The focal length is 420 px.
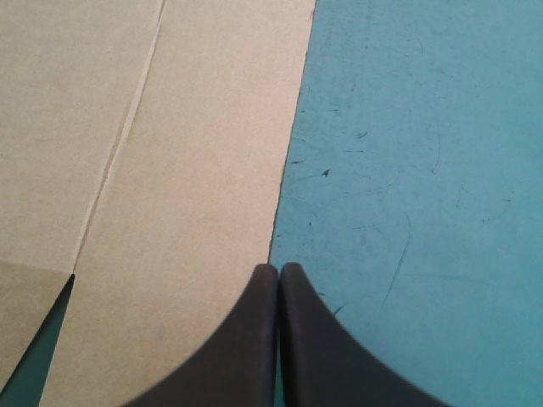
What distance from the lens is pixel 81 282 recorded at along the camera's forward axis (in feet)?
0.745

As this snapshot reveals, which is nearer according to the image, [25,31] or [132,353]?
[132,353]

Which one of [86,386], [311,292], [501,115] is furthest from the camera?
[501,115]

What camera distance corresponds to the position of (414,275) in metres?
0.227

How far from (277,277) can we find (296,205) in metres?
0.134

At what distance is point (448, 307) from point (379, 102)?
0.125 m

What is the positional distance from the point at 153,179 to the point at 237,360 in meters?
0.187

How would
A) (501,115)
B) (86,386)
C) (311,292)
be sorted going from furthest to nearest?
(501,115) → (86,386) → (311,292)

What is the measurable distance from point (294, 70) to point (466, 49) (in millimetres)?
111

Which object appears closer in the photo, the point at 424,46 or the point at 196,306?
the point at 196,306

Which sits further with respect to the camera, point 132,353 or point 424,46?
point 424,46

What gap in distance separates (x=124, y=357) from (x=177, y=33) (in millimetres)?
198

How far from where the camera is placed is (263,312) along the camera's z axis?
0.091m

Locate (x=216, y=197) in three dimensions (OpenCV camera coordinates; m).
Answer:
(-0.031, 0.008, 0.241)

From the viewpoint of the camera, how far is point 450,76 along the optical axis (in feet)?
0.870

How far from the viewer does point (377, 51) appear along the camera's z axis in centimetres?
27.2

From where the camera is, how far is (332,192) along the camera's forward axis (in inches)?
9.55

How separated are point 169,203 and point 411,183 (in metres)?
0.140

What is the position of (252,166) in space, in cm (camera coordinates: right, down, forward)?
(-1.1, -1.0, 24.7)

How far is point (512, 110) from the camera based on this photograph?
0.257 meters

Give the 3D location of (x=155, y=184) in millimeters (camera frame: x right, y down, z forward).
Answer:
(-67, 0, 244)

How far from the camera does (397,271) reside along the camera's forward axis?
228 millimetres

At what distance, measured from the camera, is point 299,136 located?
25.4 centimetres
